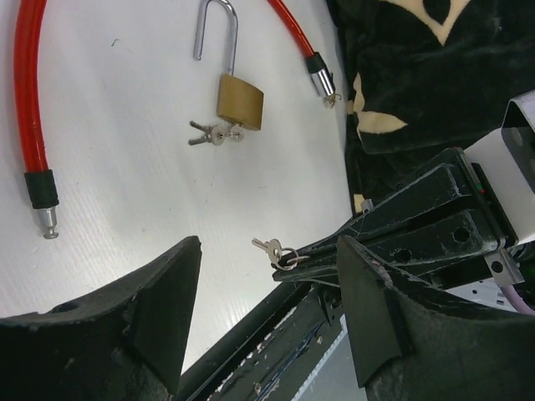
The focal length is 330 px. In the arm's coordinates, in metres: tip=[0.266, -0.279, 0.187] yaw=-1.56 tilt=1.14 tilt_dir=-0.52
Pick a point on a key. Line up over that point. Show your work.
Key: pixel (272, 248)
Going straight down, the gripper lands at: (112, 227)
Error right in the picture ≈ 0.046 m
Error up in the picture ≈ -0.010 m
Picture right, in the arm's axes = (cos(yaw), sin(yaw)) = (cos(-1.56), sin(-1.56)) = (0.011, -1.000)
Picture up, in the arm's axes = (-sin(yaw), cos(yaw)) = (1.000, 0.011)
Move = error right × picture right + error up × picture up = 0.046 × (0.011, -1.000) + (-0.010) × (1.000, 0.011) = (-0.009, -0.046) m
Goal = tip + move = (0.266, -0.279) + (-0.009, -0.046) = (0.257, -0.325) m
Length of the move = √((-0.009)² + (-0.046)²) = 0.047 m
Already lined up (within 0.02 m)? 0.047 ≥ 0.02, so no
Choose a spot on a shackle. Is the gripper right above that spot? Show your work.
Shackle: pixel (201, 22)
Going straight down, the gripper lands at: (112, 227)
Error right in the picture ≈ 0.081 m
Error up in the picture ≈ 0.201 m
Picture right, in the arm's axes = (cos(yaw), sin(yaw)) = (cos(-1.56), sin(-1.56)) = (0.011, -1.000)
Picture up, in the arm's axes = (-sin(yaw), cos(yaw)) = (1.000, 0.011)
Move = error right × picture right + error up × picture up = 0.081 × (0.011, -1.000) + 0.201 × (1.000, 0.011) = (0.202, -0.079) m
Goal = tip + move = (0.266, -0.279) + (0.202, -0.079) = (0.468, -0.358) m
Length of the move = √(0.202² + (-0.079)²) = 0.217 m
Lined up (within 0.02 m)? 0.217 ≥ 0.02, so no
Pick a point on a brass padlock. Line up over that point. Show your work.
Brass padlock: pixel (240, 100)
Going straight down, the gripper lands at: (112, 227)
Error right in the picture ≈ 0.125 m
Error up in the picture ≈ 0.130 m
Picture right, in the arm's axes = (cos(yaw), sin(yaw)) = (cos(-1.56), sin(-1.56)) = (0.011, -1.000)
Picture up, in the arm's axes = (-sin(yaw), cos(yaw)) = (1.000, 0.011)
Move = error right × picture right + error up × picture up = 0.125 × (0.011, -1.000) + 0.130 × (1.000, 0.011) = (0.131, -0.124) m
Goal = tip + move = (0.266, -0.279) + (0.131, -0.124) = (0.397, -0.403) m
Length of the move = √(0.131² + (-0.124)²) = 0.180 m
Already lined up (within 0.02 m)? 0.180 ≥ 0.02, so no
